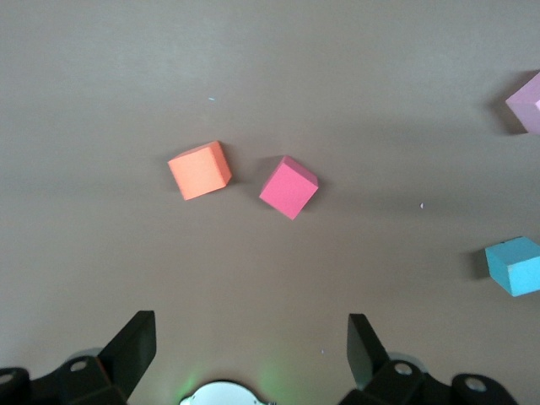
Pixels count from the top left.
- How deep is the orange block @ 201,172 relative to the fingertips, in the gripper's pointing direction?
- About 29.6 centimeters.
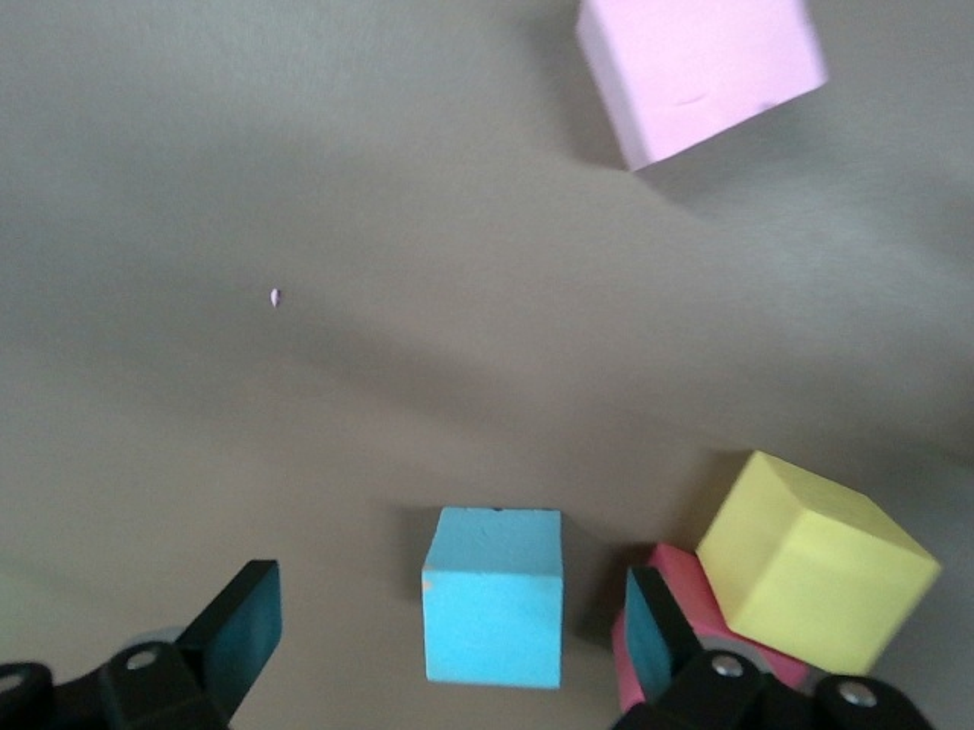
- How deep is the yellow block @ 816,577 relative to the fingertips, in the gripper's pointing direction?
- About 6.9 centimeters.
